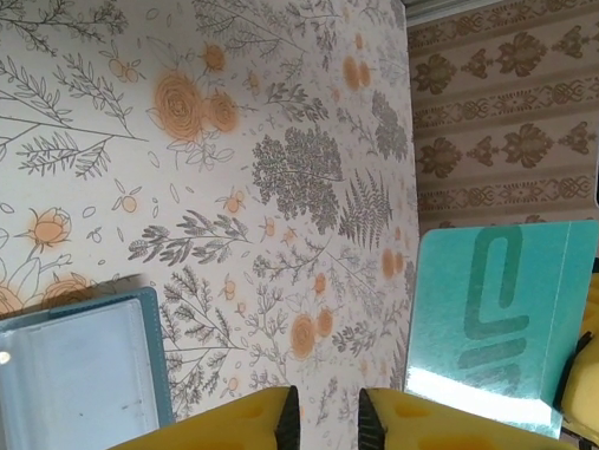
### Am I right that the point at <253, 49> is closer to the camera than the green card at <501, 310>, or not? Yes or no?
No.

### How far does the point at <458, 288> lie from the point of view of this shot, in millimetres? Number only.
102

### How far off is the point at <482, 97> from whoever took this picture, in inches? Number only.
28.5

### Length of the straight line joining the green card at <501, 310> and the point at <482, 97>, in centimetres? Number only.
70.4

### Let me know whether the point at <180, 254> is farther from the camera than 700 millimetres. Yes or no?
No.

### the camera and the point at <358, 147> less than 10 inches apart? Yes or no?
No.

